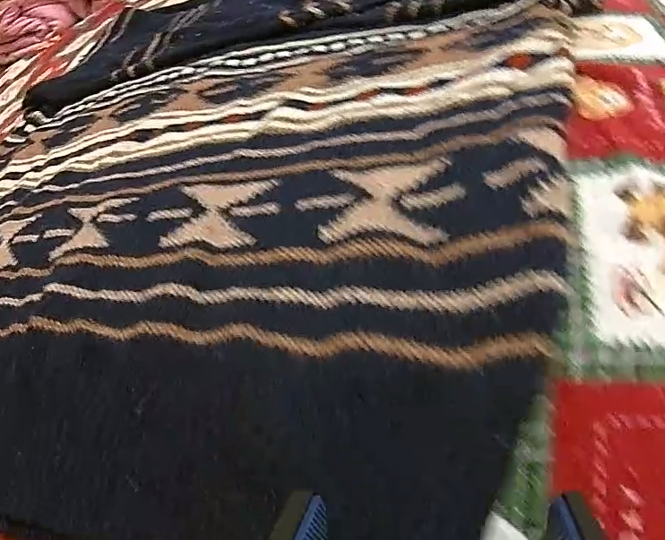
Question: How far away does pixel (544, 214) sit from the point where this was shot, in cm? Use a full sentence.
Answer: As far as I can tell, pixel (544, 214) is 17.7 cm from the camera.

Question: If you measured straight from pixel (418, 173) to pixel (107, 22) with a ruler, what would you get, in cm? Use a full sentence.
Answer: The distance from pixel (418, 173) to pixel (107, 22) is 75.9 cm.

Question: In this picture, how far from the camera is pixel (107, 22), in cm? Use a full sentence.
Answer: The distance between the lens and pixel (107, 22) is 75.4 cm.

Question: I'd like to know which is nearer the camera: pixel (553, 128) or pixel (482, 37). Use a full sentence.
Answer: Between pixel (553, 128) and pixel (482, 37), the one more in the foreground is pixel (553, 128).

